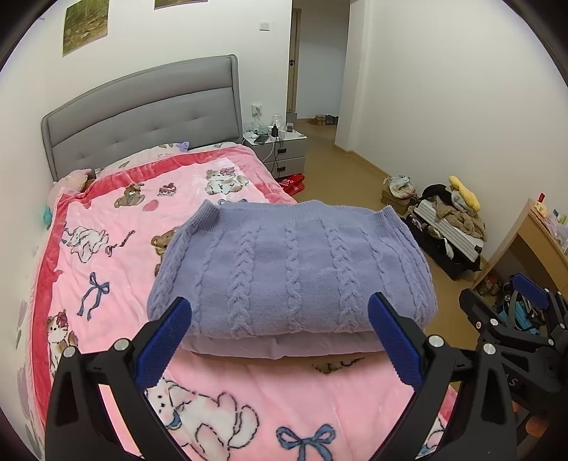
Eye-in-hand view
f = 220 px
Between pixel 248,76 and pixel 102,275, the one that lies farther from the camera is pixel 248,76.
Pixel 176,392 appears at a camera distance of 357 mm.
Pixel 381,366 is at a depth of 418 mm.
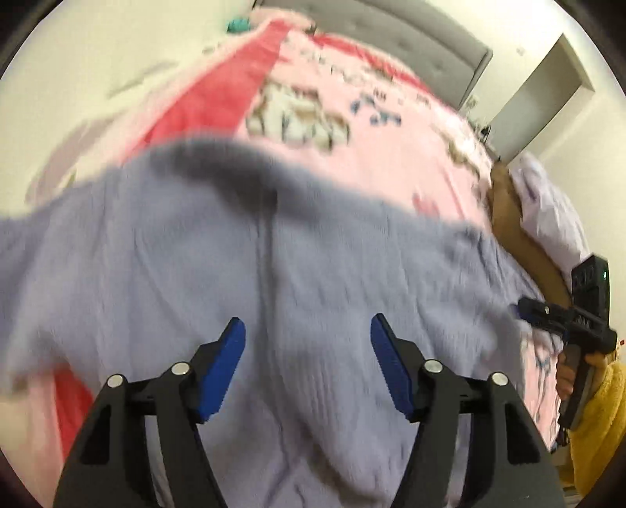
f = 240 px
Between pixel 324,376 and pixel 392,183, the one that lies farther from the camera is pixel 392,183.
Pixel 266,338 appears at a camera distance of 165 mm.
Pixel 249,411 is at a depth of 140 mm.
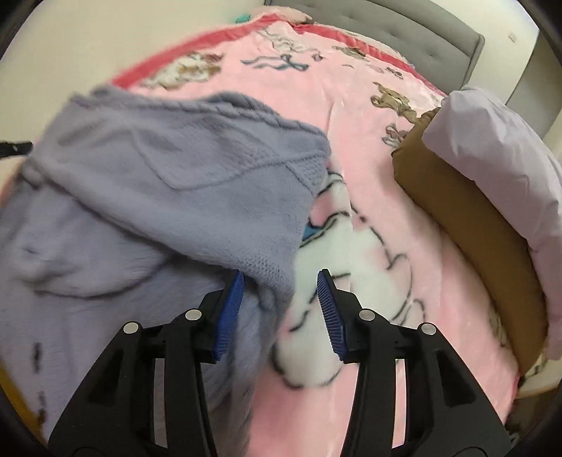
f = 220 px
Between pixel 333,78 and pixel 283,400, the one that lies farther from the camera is pixel 333,78.
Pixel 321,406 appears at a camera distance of 124 mm.
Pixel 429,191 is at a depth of 238 mm.
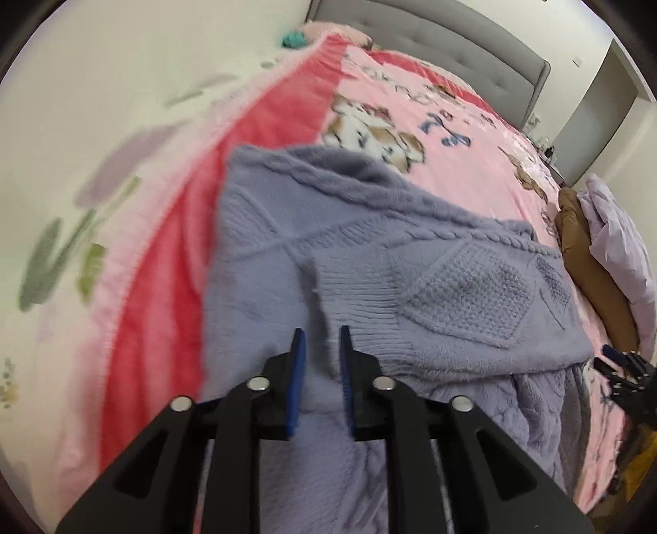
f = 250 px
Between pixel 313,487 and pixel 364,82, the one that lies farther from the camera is pixel 364,82.
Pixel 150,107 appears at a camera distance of 375 mm.
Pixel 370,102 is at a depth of 445 mm.
